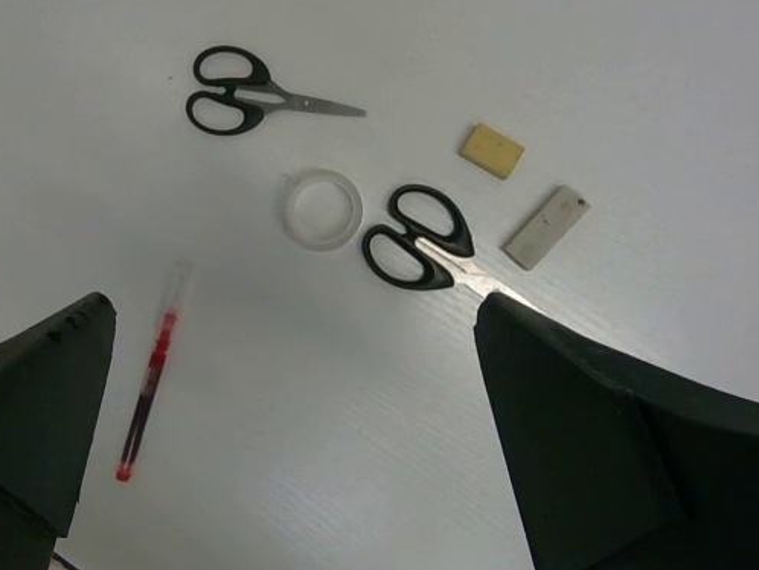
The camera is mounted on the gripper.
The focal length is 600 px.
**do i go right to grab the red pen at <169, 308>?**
No.

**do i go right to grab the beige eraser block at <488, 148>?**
Yes.

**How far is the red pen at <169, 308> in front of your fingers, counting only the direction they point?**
Approximately 13.1 centimeters.

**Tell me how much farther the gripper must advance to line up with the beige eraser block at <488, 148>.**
Approximately 18.8 centimeters.

